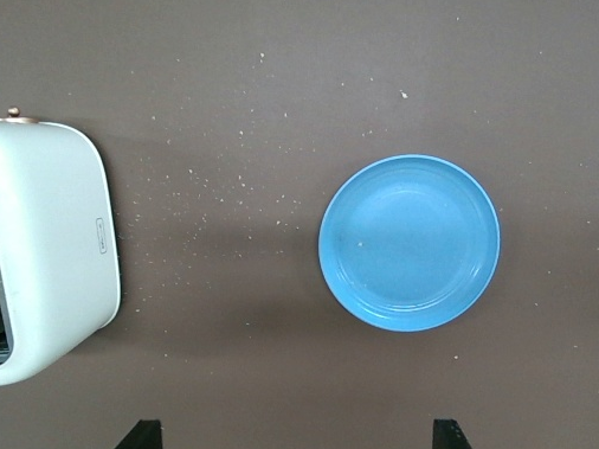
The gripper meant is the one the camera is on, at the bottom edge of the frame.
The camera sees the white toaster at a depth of 14.5 in.
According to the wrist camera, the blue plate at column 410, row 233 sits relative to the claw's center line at 2.2 in up.
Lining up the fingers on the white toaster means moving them 9.0 in to the left and 2.1 in up.
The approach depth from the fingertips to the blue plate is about 14.1 in.
